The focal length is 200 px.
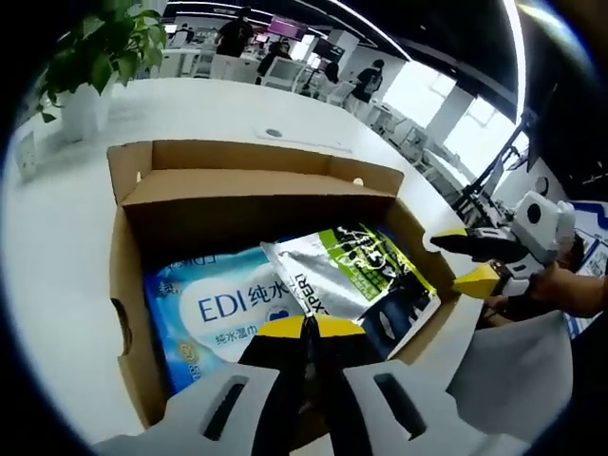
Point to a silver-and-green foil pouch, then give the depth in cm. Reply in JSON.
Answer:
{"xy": [356, 271], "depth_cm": 15.6}

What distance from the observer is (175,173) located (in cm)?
19.0

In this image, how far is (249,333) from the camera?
12.9cm

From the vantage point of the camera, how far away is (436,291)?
0.201m

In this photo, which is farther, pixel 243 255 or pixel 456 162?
pixel 456 162

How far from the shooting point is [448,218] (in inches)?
22.90

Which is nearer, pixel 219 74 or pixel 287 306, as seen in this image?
pixel 287 306

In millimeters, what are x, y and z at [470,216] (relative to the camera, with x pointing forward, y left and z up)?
(1644, -1702, 106)

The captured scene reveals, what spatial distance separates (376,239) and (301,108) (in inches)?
27.49

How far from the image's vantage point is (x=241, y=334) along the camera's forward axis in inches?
4.99

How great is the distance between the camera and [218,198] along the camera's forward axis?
4.95 inches

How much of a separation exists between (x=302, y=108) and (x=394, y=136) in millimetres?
4733

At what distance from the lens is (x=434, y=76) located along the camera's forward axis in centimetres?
346.0

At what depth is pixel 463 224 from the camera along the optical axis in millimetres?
645

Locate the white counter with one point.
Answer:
[66,248]

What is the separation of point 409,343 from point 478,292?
0.075 metres

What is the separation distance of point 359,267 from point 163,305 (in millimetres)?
160

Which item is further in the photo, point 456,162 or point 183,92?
point 456,162

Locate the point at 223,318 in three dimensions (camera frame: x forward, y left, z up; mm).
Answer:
(128, 65, -69)
